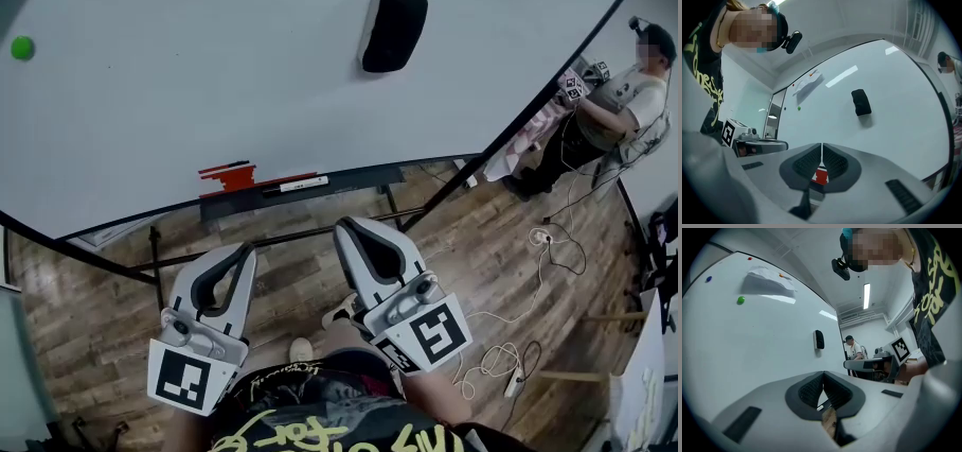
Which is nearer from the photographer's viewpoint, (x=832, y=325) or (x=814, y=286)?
(x=832, y=325)

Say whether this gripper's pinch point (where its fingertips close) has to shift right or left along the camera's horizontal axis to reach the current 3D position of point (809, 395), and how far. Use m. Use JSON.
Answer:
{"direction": "left", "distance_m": 0.024}

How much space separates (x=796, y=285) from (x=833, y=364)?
0.650 m

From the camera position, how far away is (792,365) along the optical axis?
0.236 meters

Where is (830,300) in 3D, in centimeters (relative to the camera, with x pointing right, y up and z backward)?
(37.5, 184.9, -282.0)

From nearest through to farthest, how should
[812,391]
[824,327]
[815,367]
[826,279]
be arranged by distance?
[812,391] < [815,367] < [824,327] < [826,279]

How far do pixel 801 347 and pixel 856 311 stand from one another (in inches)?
166.54

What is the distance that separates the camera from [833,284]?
6.789 ft

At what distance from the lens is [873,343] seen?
301.4 cm

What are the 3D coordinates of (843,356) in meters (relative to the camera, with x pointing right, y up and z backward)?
(0.213, -0.165, -0.638)

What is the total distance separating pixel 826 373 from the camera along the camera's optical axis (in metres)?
0.097

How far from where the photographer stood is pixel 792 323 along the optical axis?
296 millimetres

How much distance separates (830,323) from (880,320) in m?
4.227

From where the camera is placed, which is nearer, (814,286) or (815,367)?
(815,367)

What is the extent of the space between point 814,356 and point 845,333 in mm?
3848

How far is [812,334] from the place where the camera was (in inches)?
15.18

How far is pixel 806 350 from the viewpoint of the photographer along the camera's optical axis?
316 mm

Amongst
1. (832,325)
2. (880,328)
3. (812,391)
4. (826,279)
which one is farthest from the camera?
(880,328)

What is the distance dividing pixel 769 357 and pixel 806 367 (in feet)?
0.521

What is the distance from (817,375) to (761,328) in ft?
0.812

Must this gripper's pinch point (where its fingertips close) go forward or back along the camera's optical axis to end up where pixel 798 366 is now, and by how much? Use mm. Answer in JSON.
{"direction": "forward", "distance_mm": 144}

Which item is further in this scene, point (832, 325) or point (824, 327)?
point (832, 325)

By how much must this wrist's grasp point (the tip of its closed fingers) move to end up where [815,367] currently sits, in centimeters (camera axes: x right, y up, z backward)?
(-4.6, -8.9, -21.2)

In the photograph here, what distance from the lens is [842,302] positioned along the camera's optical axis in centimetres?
296.4

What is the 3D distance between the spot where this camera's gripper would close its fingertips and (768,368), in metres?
0.196

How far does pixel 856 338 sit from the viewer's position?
138.08 inches

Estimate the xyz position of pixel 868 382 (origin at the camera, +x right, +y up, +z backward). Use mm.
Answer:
(55, -51, -62)
